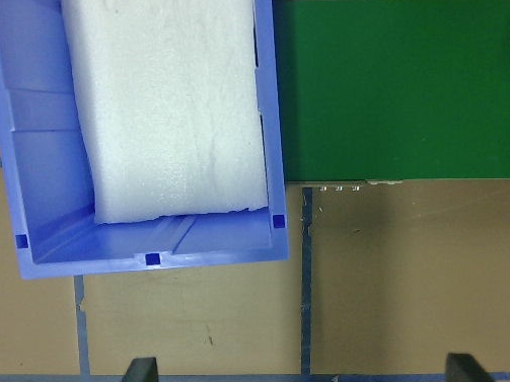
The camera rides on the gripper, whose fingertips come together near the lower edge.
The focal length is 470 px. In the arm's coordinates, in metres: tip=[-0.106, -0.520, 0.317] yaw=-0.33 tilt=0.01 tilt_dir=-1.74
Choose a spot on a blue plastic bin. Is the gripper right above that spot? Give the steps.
Blue plastic bin: pixel (59, 239)
Where the gripper would land: (279, 246)
Gap right in the image ≈ -0.179 m
Gap up in the image ≈ 0.000 m
Image right, in the arm's axes = (cos(yaw), sin(yaw)) = (cos(-0.33), sin(-0.33)) = (0.946, -0.324)
Image up, in the arm's axes = (-sin(yaw), cos(yaw)) = (0.324, 0.946)
Move = gap right * image right + gap up * image up = -0.179 * (0.946, -0.324) + 0.000 * (0.324, 0.946) = (-0.169, 0.058) m
Target = tip + move = (-0.106, -0.520) + (-0.169, 0.058) = (-0.275, -0.462) m
Length of the move = sqrt((-0.169)^2 + 0.058^2) = 0.179 m
Lined up (within 0.02 m)? 0.179 >= 0.02, so no
